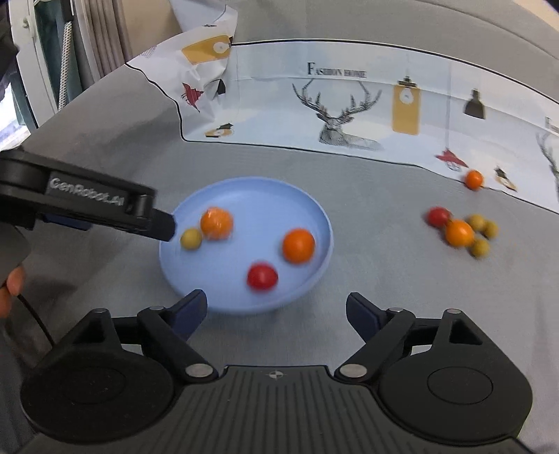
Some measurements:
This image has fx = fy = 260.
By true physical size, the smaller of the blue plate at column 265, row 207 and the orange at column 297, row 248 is the orange.
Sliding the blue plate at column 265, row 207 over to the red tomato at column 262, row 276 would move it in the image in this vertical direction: down.
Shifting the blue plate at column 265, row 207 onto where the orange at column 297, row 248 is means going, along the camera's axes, 1 inch right, 2 inches down and 3 inches back.
